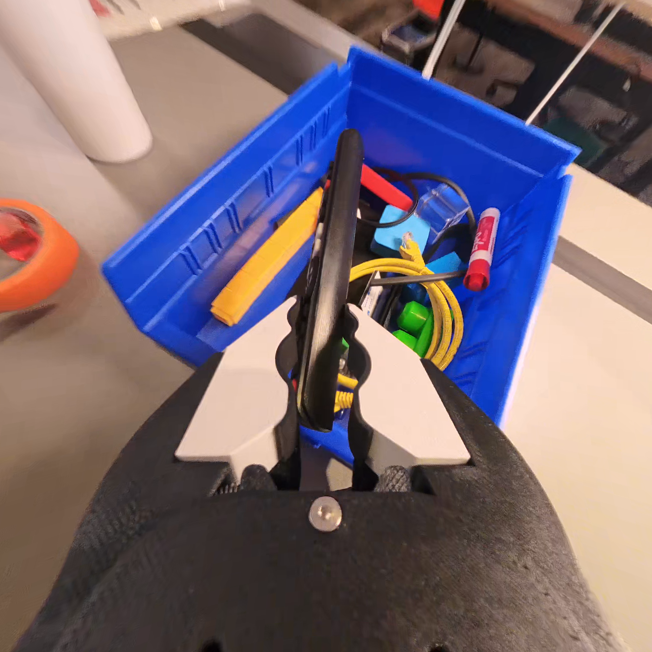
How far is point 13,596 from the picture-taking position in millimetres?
164

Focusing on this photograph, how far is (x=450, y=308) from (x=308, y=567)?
219mm

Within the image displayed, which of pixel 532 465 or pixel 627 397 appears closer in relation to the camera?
pixel 532 465

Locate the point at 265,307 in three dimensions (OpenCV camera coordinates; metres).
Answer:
(-0.056, -0.017, 0.249)

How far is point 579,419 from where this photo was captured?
0.244 m

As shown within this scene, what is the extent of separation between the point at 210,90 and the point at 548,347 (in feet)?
1.635

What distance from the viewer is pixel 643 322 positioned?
0.293m

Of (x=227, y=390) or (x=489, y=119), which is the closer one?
(x=227, y=390)

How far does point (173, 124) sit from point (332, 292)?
348 mm

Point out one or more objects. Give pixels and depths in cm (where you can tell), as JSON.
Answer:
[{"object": "orange tape roll", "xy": [39, 255], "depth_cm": 21.8}, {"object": "blue bin", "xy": [246, 218], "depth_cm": 21.9}, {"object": "yellow cable", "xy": [441, 300]}, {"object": "black remote control", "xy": [338, 265], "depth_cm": 13.4}, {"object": "yellow bar", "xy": [269, 261], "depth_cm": 24.4}, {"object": "red marker", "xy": [482, 247], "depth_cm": 23.7}]

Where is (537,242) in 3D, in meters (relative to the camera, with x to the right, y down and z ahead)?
(0.148, -0.058, 0.191)

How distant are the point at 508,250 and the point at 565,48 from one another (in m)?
1.504

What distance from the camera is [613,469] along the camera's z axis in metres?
0.231

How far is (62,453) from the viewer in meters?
0.193

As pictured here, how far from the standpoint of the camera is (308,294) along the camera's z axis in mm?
134

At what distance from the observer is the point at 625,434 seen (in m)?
0.243

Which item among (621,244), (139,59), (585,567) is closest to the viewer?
(585,567)

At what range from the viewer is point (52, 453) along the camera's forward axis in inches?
7.58
